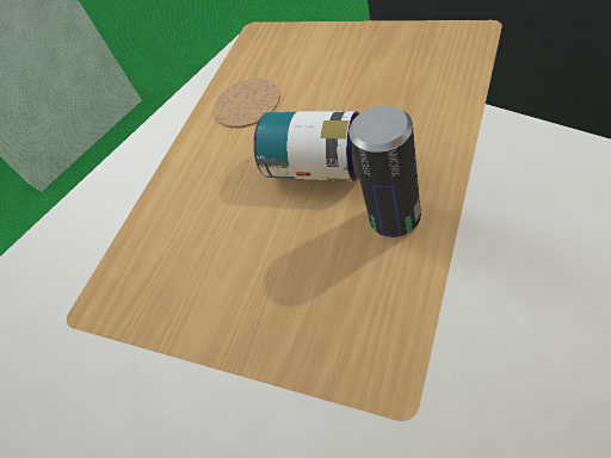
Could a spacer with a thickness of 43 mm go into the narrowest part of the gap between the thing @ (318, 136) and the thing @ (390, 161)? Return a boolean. False
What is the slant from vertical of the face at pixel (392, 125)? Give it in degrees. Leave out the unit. 90
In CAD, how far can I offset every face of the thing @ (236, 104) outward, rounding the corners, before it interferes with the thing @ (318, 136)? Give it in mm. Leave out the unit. 64
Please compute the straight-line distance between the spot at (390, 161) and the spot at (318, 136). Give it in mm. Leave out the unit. 124
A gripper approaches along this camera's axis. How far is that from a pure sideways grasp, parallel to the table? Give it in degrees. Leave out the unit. 52
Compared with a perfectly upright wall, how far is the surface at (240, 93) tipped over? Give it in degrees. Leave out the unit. 90
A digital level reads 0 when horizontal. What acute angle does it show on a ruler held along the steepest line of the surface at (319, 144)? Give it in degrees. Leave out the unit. 41
